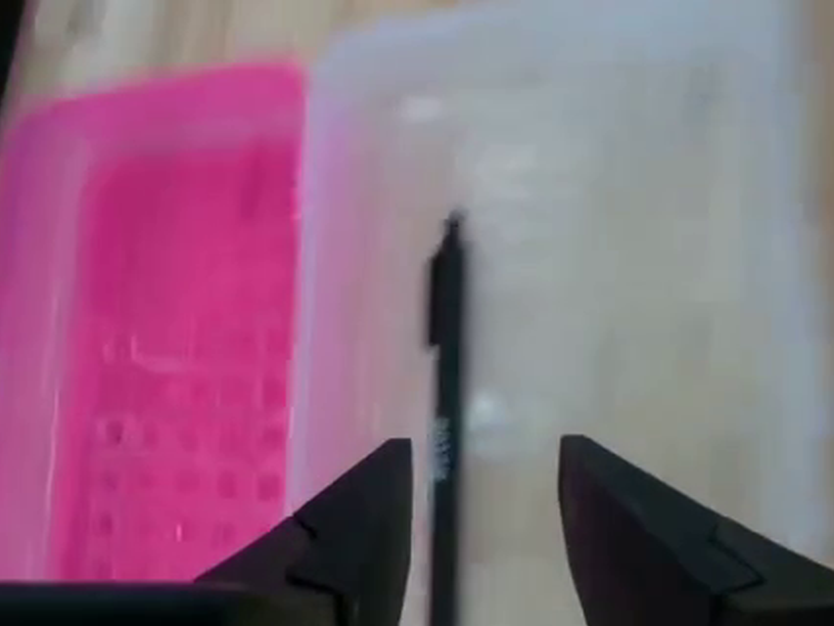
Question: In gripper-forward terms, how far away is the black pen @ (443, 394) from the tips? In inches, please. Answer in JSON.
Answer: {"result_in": 3.4}

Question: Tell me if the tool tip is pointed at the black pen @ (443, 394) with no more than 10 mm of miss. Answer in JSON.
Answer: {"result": false}

